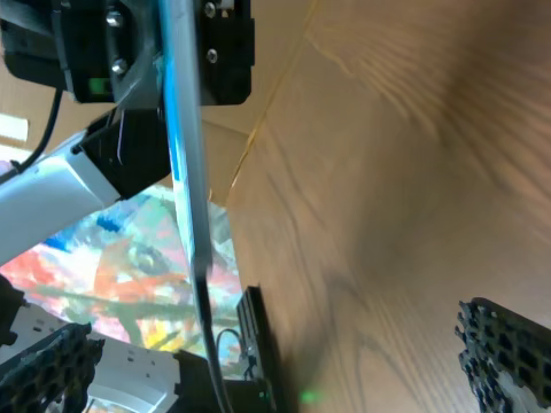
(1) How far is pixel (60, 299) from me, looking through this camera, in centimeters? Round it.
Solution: around 108 cm
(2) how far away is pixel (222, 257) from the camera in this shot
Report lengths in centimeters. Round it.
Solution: around 112 cm
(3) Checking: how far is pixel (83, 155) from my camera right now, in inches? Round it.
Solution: around 10 in
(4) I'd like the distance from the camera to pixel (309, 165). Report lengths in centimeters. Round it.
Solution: around 61 cm
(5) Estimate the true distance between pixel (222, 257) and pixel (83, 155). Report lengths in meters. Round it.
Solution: around 0.87 m
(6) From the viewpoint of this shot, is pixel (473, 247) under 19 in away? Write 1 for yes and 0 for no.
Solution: 1
